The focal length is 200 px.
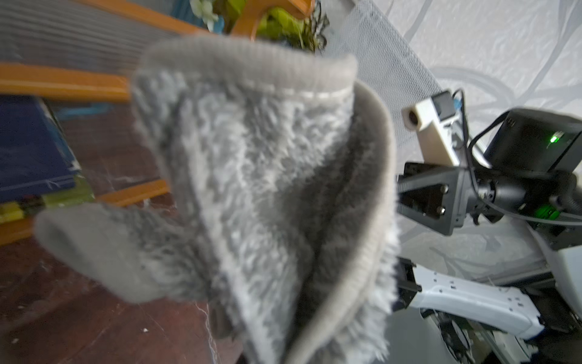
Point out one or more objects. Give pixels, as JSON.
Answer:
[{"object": "cloth", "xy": [252, 176]}]

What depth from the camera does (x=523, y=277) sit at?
57.1cm

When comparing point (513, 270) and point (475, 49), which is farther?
point (513, 270)

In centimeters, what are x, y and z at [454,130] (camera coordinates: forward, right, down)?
(23.8, 19.3, -5.5)

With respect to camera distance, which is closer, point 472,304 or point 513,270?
point 472,304

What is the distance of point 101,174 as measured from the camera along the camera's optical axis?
0.283 m

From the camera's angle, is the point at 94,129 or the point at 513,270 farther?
the point at 513,270

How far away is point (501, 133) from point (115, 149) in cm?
51.1

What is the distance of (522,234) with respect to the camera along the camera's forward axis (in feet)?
1.792

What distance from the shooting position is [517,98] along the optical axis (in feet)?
1.566

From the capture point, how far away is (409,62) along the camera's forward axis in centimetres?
54.7

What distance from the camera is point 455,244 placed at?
2.063 ft

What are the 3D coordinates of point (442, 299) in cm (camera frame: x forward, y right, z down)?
(36.7, 27.5, 20.0)

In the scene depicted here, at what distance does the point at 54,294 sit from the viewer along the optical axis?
8.10 inches

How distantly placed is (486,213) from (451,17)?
0.496 m

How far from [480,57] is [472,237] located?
1.500 feet

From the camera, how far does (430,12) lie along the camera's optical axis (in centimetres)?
50.6

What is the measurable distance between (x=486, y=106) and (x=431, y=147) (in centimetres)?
43.5
